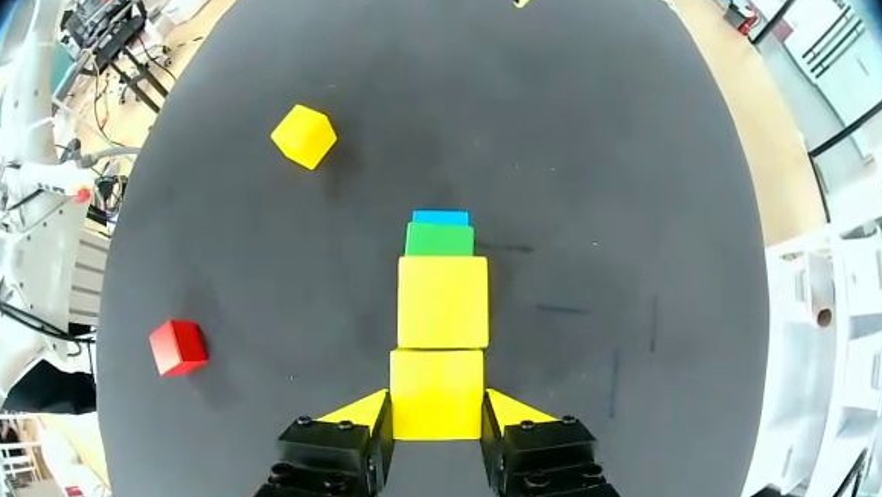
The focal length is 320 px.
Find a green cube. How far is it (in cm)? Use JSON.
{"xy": [427, 238], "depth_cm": 13.6}
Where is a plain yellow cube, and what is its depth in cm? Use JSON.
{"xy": [305, 136], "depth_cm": 18.0}
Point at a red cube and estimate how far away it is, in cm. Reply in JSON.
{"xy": [175, 342], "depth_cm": 15.1}
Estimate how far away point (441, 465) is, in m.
0.174
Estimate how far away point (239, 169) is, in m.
0.204
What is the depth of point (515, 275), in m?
0.197
